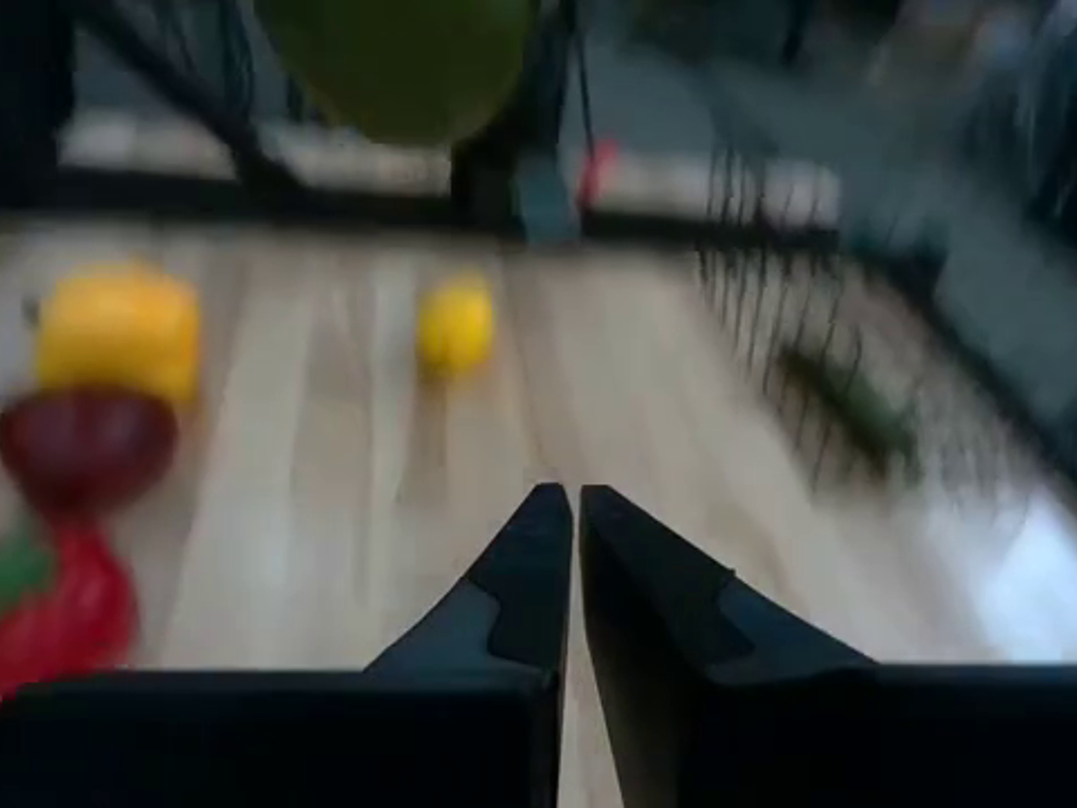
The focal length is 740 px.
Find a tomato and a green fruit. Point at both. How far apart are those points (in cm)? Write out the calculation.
Tomato: pixel (32, 620), depth ~ 25.4 cm
Green fruit: pixel (404, 66), depth ~ 14.5 cm
Offset across the image ~ 20.6 cm
Depth offset = 25.4 - 14.5 = 10.9 cm
Straight-line distance = sqrt(offset across the image**2 + depth offset**2) = sqrt(20.6**2 + 10.9**2) = 23.3 cm
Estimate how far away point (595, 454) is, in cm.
44.5
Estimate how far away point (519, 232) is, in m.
0.61
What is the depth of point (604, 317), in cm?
55.9
